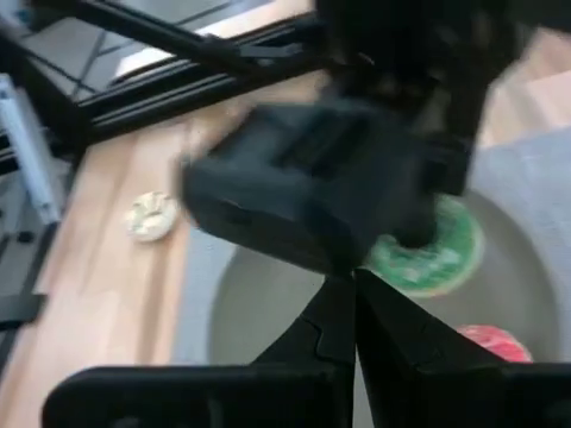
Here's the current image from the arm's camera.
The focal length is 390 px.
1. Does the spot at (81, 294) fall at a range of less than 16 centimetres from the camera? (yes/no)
no
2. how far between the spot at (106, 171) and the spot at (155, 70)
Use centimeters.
14.5 centimetres
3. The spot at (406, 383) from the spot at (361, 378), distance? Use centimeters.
16.4 centimetres
